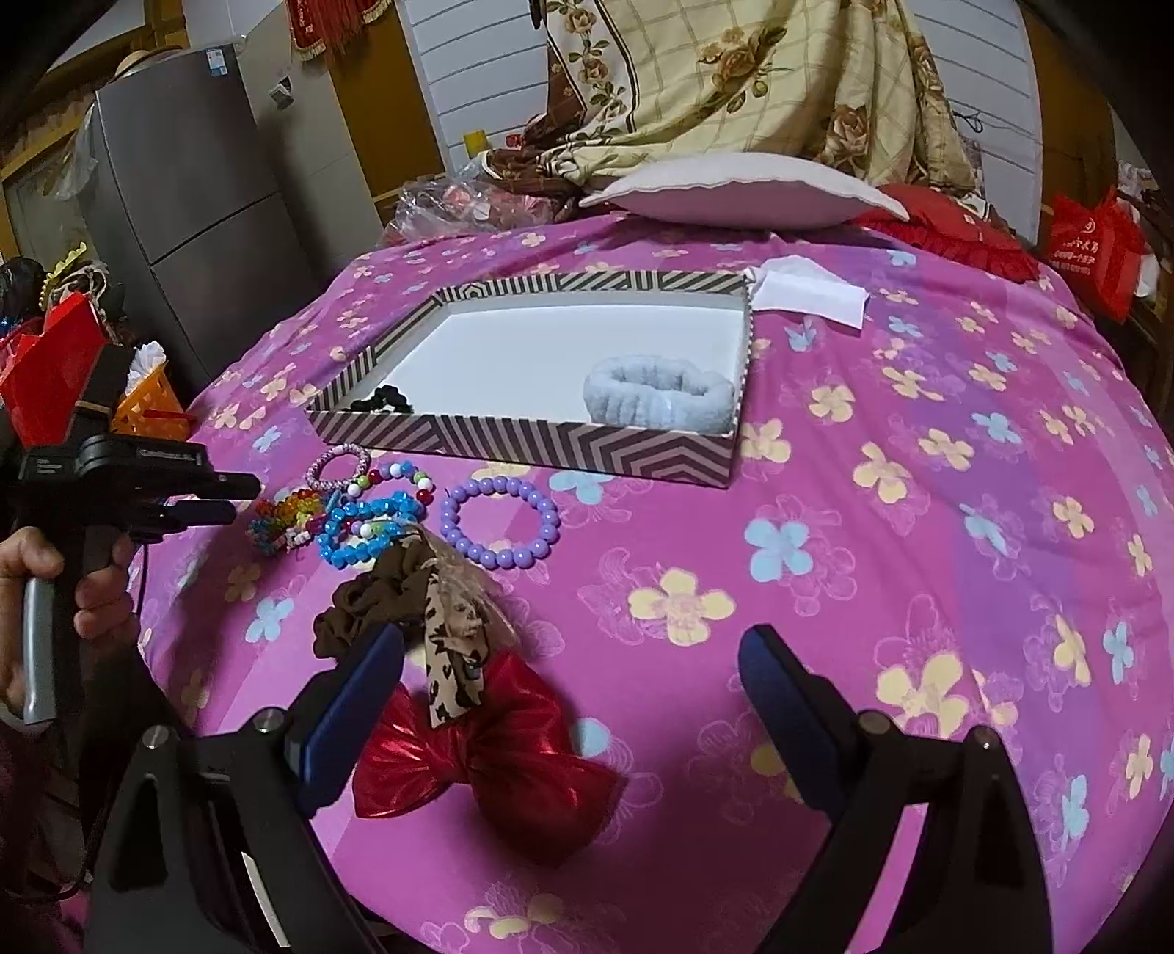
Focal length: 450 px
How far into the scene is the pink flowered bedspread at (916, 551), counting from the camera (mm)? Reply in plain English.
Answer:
The pink flowered bedspread at (916, 551) has a depth from the camera of 174 mm.
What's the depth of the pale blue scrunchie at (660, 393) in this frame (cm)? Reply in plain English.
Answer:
The estimated depth of the pale blue scrunchie at (660, 393) from the camera is 22.9 cm.
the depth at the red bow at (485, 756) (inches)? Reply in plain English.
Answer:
The distance from the camera to the red bow at (485, 756) is 5.7 in.
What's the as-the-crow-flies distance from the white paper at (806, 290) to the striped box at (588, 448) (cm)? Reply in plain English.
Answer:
The segment joining the white paper at (806, 290) and the striped box at (588, 448) has a length of 28.5 cm.
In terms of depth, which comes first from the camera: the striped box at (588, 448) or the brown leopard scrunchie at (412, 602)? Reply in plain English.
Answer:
Measured from the camera, the closer of the striped box at (588, 448) and the brown leopard scrunchie at (412, 602) is the brown leopard scrunchie.
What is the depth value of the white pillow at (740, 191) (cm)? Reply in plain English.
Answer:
Measured from the camera, the white pillow at (740, 191) is 43.3 cm away.
